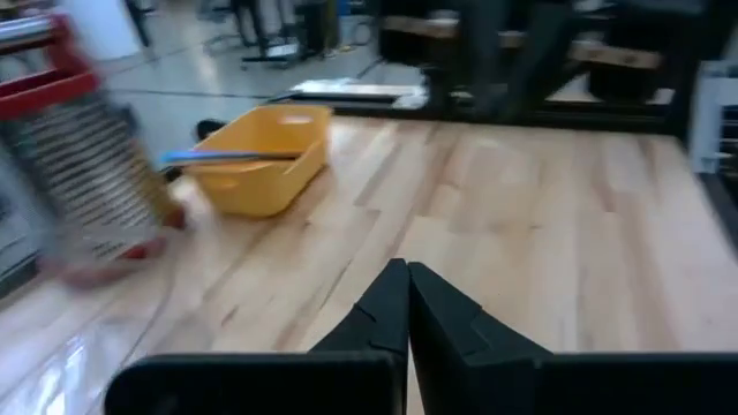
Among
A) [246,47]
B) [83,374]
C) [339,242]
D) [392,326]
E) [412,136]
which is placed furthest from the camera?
[246,47]

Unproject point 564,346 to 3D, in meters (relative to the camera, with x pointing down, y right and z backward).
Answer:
(0.114, 0.161, -0.312)

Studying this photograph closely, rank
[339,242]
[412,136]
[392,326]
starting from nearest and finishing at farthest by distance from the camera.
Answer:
[392,326] < [339,242] < [412,136]

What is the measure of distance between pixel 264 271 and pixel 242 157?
0.192 metres

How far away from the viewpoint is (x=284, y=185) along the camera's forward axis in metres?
0.479

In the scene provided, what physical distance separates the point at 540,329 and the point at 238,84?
380.9cm

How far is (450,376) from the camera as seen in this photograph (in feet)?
0.215

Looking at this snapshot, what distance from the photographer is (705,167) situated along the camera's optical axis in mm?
478

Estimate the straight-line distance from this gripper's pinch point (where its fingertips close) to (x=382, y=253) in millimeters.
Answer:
313

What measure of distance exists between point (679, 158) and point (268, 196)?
0.568m

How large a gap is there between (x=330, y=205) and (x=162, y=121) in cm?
308.9

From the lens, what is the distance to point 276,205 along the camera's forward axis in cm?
48.6

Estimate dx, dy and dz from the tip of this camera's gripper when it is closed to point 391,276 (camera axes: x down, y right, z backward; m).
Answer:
(-0.003, -0.005, 0.015)

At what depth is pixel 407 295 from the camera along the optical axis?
82 mm

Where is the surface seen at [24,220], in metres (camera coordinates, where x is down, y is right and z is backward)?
(0.010, -0.367, -0.390)

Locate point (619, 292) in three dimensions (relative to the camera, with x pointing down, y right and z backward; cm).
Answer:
(7.7, 23.3, -34.9)

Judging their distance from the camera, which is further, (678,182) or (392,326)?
(678,182)

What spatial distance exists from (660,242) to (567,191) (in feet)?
0.386

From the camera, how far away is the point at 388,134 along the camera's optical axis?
66.8 centimetres

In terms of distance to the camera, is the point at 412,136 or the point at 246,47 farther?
the point at 246,47

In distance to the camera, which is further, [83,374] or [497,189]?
[497,189]

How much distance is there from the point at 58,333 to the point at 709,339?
23.31 inches

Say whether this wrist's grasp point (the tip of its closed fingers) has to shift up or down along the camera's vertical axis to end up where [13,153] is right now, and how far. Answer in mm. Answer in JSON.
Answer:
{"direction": "up", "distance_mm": 71}

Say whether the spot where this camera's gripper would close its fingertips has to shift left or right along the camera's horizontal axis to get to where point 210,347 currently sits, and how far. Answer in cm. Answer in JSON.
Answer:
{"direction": "left", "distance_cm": 15.8}

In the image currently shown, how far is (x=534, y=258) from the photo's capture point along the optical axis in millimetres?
394

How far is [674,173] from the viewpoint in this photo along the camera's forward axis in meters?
0.493

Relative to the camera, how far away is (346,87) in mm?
848
